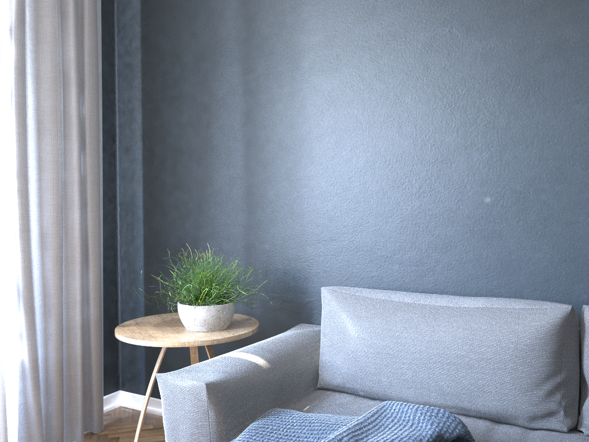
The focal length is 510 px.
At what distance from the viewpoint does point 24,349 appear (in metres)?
2.19

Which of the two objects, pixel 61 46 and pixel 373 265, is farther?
pixel 61 46

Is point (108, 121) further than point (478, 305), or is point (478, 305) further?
point (108, 121)

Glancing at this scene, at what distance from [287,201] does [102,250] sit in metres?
1.00

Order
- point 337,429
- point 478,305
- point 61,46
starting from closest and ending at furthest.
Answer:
point 337,429
point 478,305
point 61,46

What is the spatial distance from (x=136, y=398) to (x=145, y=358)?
9.5 inches

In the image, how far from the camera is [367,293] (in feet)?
6.17

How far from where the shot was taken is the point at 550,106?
183cm

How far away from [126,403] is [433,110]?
2.24 metres

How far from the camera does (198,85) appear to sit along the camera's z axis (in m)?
2.58

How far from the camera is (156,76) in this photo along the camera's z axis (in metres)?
2.71

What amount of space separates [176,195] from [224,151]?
1.23 feet

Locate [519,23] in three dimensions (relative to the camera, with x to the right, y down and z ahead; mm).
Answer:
(823, -754, 1868)

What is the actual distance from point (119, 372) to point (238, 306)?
0.93 m

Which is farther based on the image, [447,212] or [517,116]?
[447,212]

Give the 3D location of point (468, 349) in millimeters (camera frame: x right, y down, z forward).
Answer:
(549, 380, 1608)

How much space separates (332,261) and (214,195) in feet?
2.33

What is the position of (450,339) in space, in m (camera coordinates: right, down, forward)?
(0.50, 0.35, 1.64)

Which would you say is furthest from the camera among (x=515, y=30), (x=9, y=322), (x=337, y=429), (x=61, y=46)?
(x=61, y=46)

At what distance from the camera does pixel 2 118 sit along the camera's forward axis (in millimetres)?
2066

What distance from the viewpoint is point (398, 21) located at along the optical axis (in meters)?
2.08

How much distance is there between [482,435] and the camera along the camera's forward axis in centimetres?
150

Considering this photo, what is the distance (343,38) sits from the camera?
2199 mm
